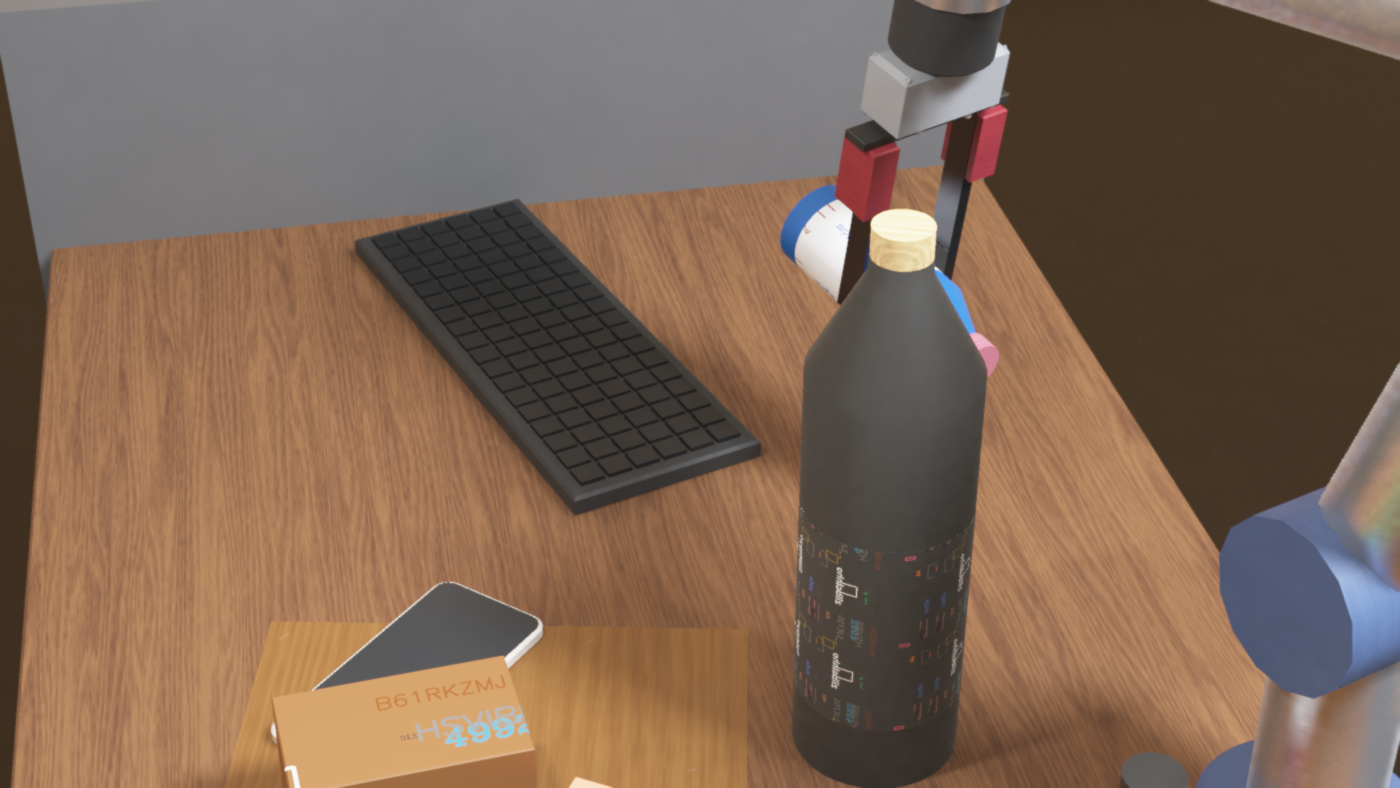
Q: The spot at pixel column 376, row 142 or the bottle near column 886, row 519: which one is farther away from the camera?
A: the spot at pixel column 376, row 142
Q: Tell me how far into the scene the keyboard near column 555, row 356 sits, measured from the camera.
A: 4.9 ft
Q: Give an estimate of the distance between the spot at pixel column 1250, row 696 and the bottle near column 886, row 519.
A: 0.9 ft
